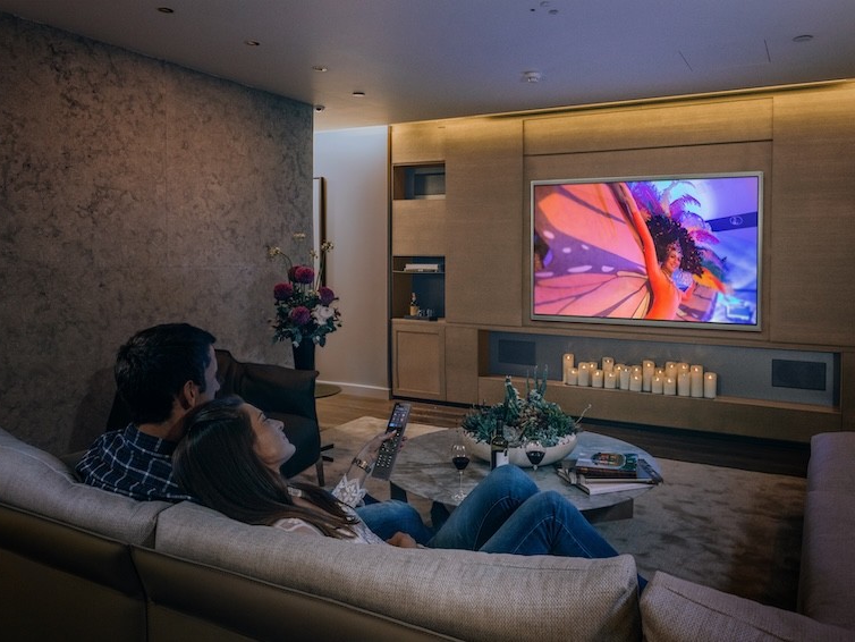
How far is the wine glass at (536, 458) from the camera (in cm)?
303.9
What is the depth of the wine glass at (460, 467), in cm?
281.3
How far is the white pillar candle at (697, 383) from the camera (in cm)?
534.4
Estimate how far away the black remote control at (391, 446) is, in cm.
255.5
